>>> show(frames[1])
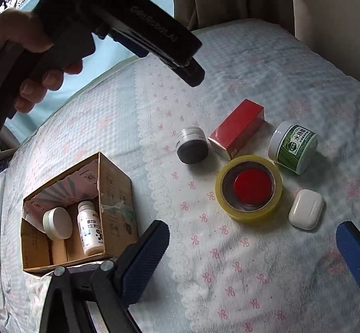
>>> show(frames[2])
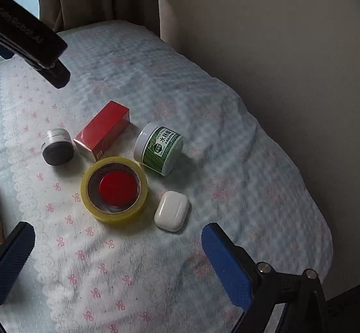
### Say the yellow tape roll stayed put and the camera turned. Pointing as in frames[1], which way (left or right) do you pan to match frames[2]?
right

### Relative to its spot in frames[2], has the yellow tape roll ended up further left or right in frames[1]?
right

